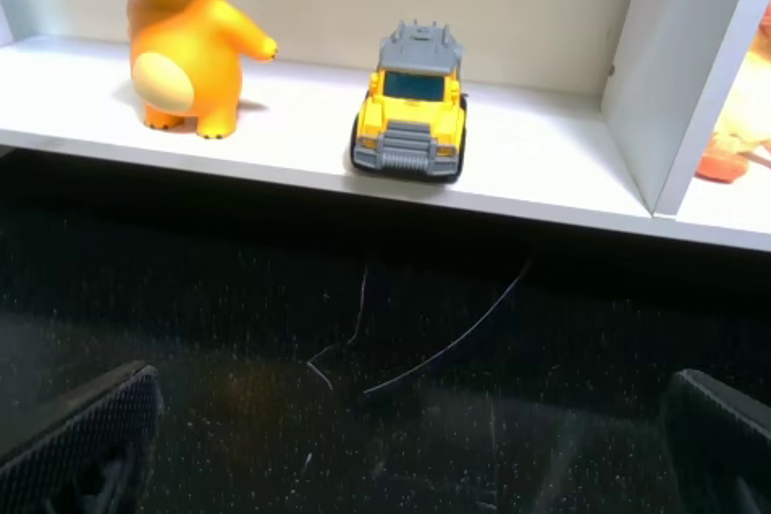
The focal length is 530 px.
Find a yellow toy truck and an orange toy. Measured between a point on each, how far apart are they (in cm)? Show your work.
Yellow toy truck: at (411, 120), depth ≈ 27.1 cm
Orange toy: at (191, 33), depth ≈ 29.8 cm
Gap in the image plane ≈ 13.6 cm
Depth gap = 29.8 − 27.1 = 2.7 cm
Straight-line distance = √(gap in the image plane² + depth gap²) = √(13.6² + 2.7²) = 13.9 cm
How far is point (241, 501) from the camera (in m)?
0.237
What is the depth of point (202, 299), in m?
0.346
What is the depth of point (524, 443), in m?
0.270
